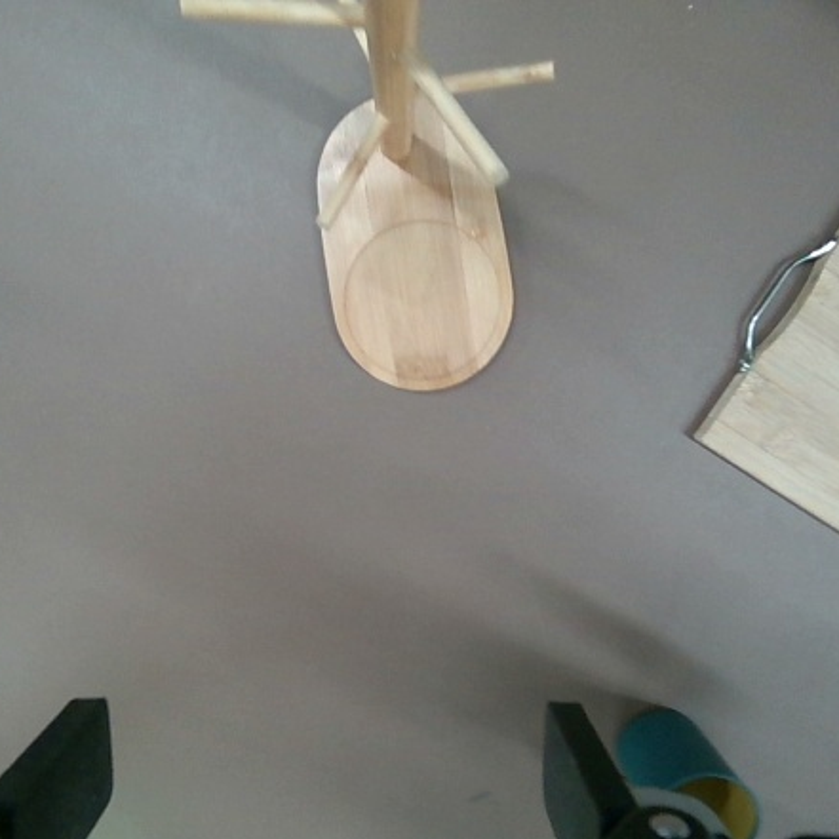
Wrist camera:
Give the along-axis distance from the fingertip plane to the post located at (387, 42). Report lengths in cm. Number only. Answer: 17.8
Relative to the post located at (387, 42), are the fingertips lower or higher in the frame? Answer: lower
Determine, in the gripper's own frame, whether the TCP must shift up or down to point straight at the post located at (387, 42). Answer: up
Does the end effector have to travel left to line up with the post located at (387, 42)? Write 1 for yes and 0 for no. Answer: 0
